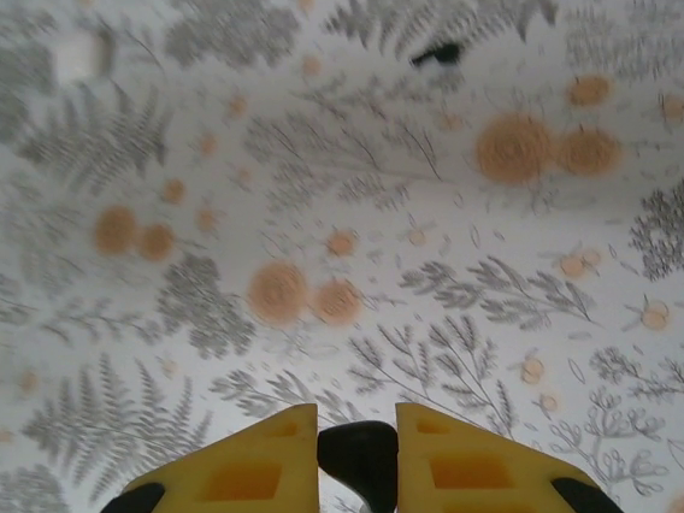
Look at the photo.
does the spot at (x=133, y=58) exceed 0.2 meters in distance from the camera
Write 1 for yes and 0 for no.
1
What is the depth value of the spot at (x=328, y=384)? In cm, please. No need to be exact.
29
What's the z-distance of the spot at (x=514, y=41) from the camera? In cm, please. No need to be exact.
29
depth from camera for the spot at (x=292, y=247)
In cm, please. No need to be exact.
31
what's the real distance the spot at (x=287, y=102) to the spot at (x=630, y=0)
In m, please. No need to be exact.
0.23
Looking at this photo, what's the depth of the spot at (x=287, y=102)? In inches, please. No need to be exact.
13
